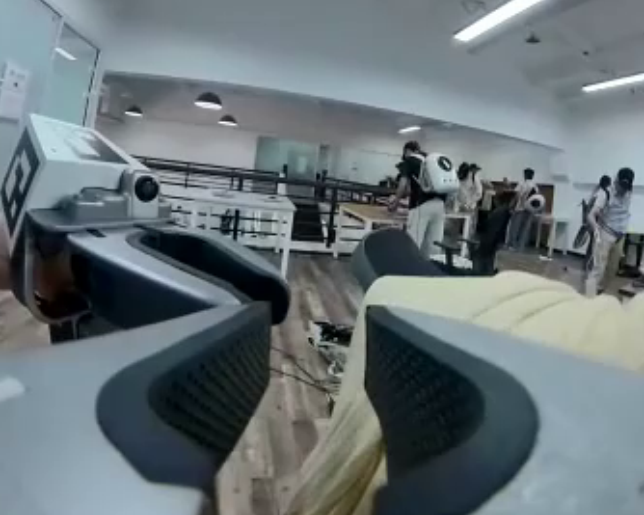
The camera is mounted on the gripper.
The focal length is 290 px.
the camera and the spot at pixel x=307, y=33 more than 2 m apart? (yes/no)
yes
Tell me whether the spot at pixel x=201, y=147 is closer to the camera than the spot at pixel x=116, y=37. (yes/no)
no
Which would the camera see as farther away: the spot at pixel x=230, y=64 or the spot at pixel x=367, y=103?
the spot at pixel x=367, y=103
